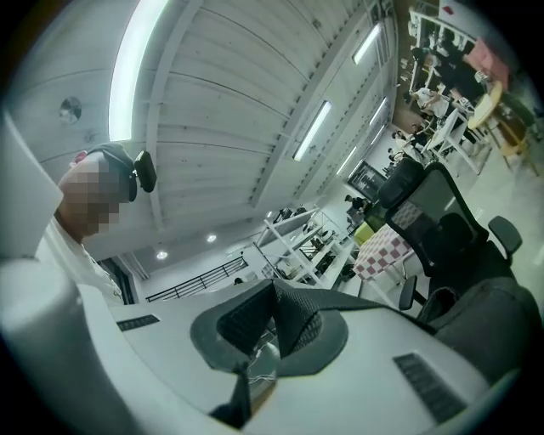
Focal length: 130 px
- How far from the spot at (191,194) is the spot at (293,178)? [feet]
- 8.9 feet
- Between the spot at (191,194) and the spot at (331,137), which is nearer the lens?
- the spot at (191,194)
- From this vantage point, how far off is the spot at (167,154)? [feet]
- 3.9 feet
- Is it more than 8 feet from the camera to the spot at (291,262)? Return a boolean.
- true
- Looking at this photo, what's the depth of the spot at (168,195)? [feet]
- 5.1 feet
- Estimate the distance between the camera and the spot at (172,114). [feet]
- 3.1 feet
- What distance is the spot at (293,178) from the camera at? [feet]
- 11.9 feet
- Straight-line distance, the spot at (167,154) to the spot at (291,262)? [feet]
- 18.9 feet
